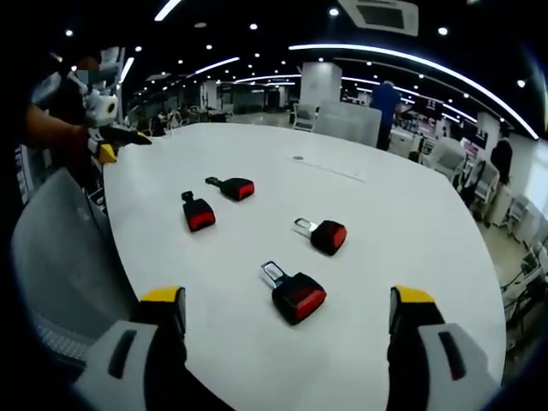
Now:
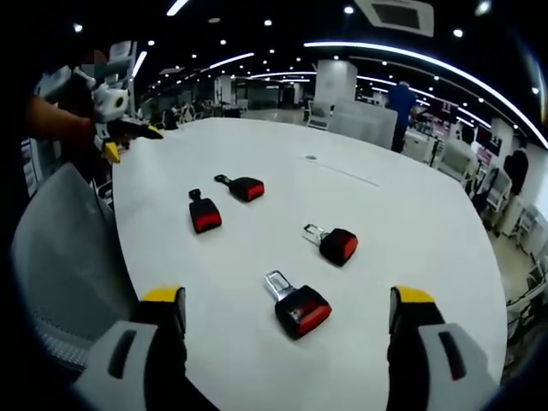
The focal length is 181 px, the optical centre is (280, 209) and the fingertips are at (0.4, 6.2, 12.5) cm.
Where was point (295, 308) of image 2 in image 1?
[291, 294]
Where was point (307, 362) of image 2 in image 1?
[306, 347]
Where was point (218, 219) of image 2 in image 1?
[212, 218]
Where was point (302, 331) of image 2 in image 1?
[300, 316]
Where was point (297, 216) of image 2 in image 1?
[287, 212]
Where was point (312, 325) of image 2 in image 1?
[309, 310]
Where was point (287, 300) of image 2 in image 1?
[282, 287]
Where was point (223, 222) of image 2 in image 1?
[216, 220]
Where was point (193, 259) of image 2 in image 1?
[189, 256]
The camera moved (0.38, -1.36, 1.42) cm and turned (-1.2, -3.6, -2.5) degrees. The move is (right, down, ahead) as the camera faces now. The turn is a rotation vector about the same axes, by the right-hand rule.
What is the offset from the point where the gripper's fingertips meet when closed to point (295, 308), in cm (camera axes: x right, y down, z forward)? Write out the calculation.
Same point in image 1: (291, 294)
Lens distortion: too large to triangulate
Depth by eye: about 16.3 cm
Right of the camera: about 1.5 cm
Down from the camera: about 10.1 cm
From the fingertips = (right, down, depth) - fingertips = (1.5, 10.1, 16.3) - (0.4, 6.2, 12.5) = (1.1, 3.9, 3.8) cm
Between the fingers? no
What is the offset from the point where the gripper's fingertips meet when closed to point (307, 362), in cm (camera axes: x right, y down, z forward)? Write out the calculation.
Same point in image 1: (306, 347)
Lens distortion: too large to triangulate
Depth by eye: about 13.2 cm
Right of the camera: about 2.8 cm
Down from the camera: about 15.5 cm
From the fingertips = (right, down, depth) - fingertips = (2.8, 15.5, 13.2) - (0.4, 6.2, 12.5) = (2.4, 9.3, 0.7) cm
Between the fingers? no
